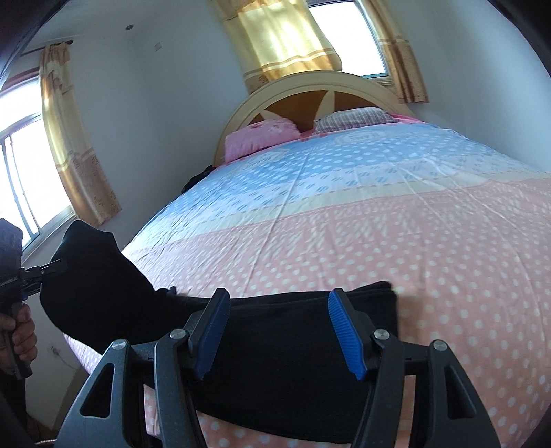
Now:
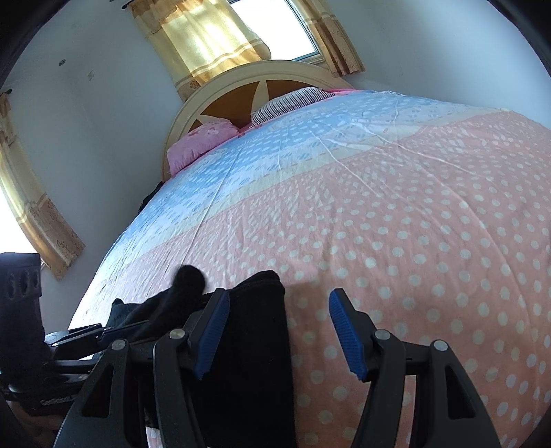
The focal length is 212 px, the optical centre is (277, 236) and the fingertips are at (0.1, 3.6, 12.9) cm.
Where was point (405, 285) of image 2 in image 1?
[477, 311]
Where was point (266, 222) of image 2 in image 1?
[357, 235]
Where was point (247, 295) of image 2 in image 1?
[372, 300]
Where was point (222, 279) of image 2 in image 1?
[319, 280]
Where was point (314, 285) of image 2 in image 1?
[415, 300]
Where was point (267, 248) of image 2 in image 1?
[366, 261]
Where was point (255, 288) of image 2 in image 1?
[378, 295]
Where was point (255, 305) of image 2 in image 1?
[378, 309]
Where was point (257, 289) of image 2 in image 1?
[381, 296]
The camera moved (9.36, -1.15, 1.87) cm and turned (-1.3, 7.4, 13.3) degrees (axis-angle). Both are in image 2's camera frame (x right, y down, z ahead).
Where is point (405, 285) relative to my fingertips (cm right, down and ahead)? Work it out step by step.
Same point in image 1: (477, 311)
Lens distortion: too large to triangulate
Estimated depth ≈ 13.1 cm
Right of the camera ≈ 9.4 cm
Down from the camera ≈ 3.5 cm
Offset = (right, down, depth) - fingertips = (9.4, 3.5, 13.1) - (0.1, 3.6, 12.9) = (9.3, -0.1, 0.2) cm
Between the fingers? no
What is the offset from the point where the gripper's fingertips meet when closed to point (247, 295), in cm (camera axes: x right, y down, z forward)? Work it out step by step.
Same point in image 1: (372, 300)
Lens distortion: too large to triangulate
Estimated depth ≈ 15.6 cm
Right of the camera ≈ -2.3 cm
Down from the camera ≈ 4.5 cm
Offset = (right, down, depth) - fingertips = (-2.3, 4.5, 15.6) - (0.1, 3.6, 12.9) = (-2.4, 0.9, 2.7) cm
Between the fingers? no
